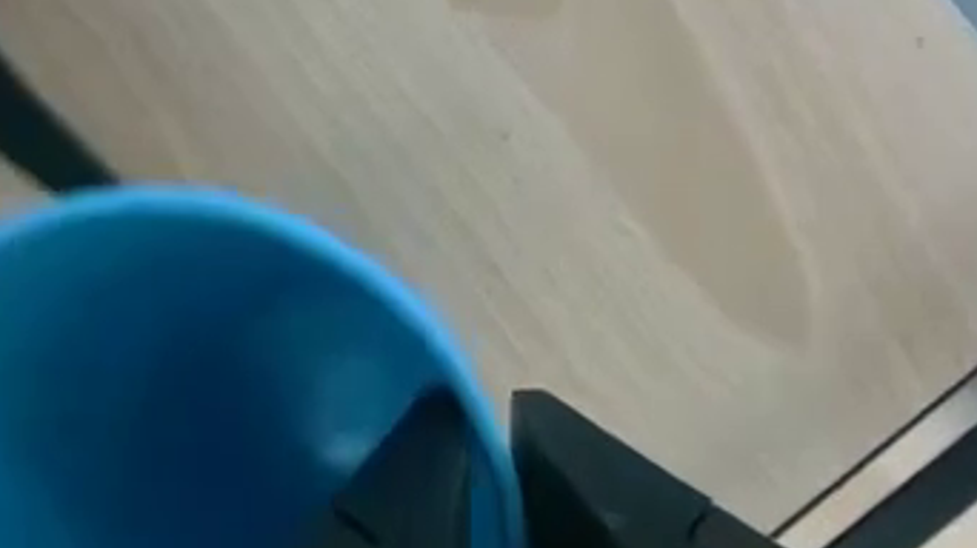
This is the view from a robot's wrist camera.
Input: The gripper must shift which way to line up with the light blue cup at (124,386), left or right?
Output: left
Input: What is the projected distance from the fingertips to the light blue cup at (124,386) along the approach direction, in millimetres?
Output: 21
